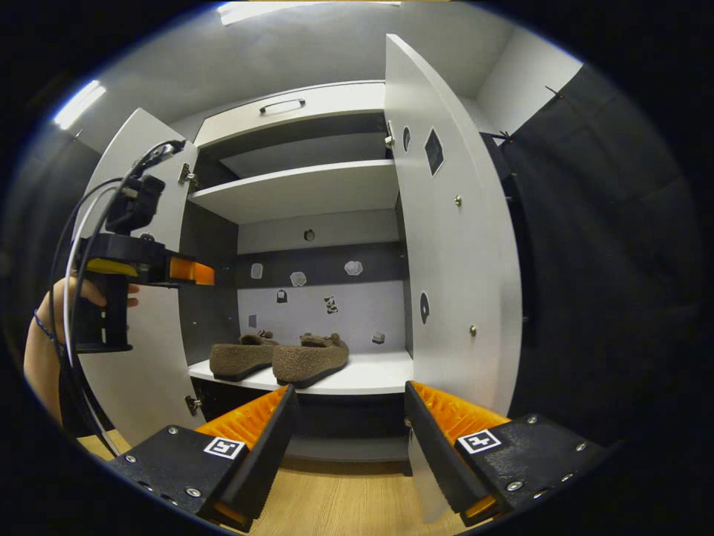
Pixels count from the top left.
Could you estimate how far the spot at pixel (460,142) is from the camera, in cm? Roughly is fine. roughly 13 centimetres
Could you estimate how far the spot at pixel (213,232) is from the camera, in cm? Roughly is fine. roughly 56 centimetres
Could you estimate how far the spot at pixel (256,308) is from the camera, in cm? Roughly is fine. roughly 67 centimetres
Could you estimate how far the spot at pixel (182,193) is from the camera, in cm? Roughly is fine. roughly 42 centimetres
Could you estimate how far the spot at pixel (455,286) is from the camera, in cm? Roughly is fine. roughly 18 centimetres
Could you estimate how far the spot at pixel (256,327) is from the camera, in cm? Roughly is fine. roughly 66 centimetres
